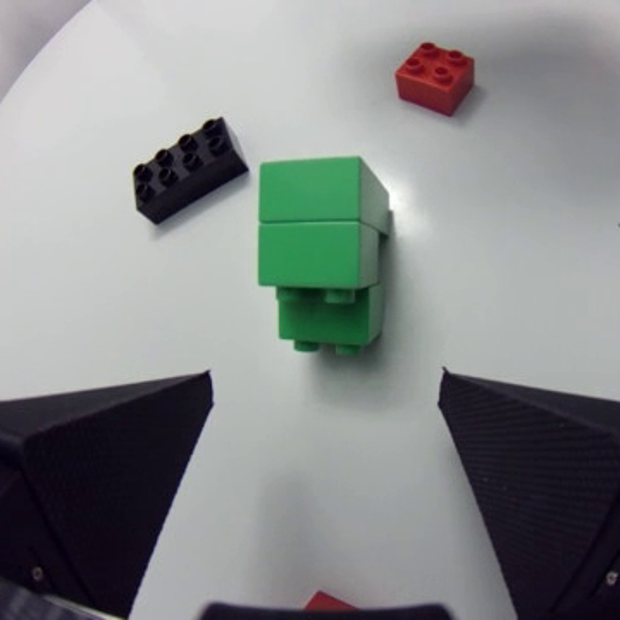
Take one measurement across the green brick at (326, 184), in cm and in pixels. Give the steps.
Real size: about 1.8 cm
Edge pixels: (322, 221), (329, 159)
Apparent size = sqrt((329 - 322)^2 + (221 - 159)^2) = 62 px
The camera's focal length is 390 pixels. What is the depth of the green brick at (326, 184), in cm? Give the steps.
Distance = focal length * real size / apparent size = 390 * 1.8 / 62 = 11.3 cm
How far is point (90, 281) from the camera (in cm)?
21.0
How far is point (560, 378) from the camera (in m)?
0.127
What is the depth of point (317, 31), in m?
0.236
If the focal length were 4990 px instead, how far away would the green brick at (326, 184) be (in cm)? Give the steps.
Distance = focal length * real size / apparent size = 4990 * 1.8 / 62 = 144.9 cm
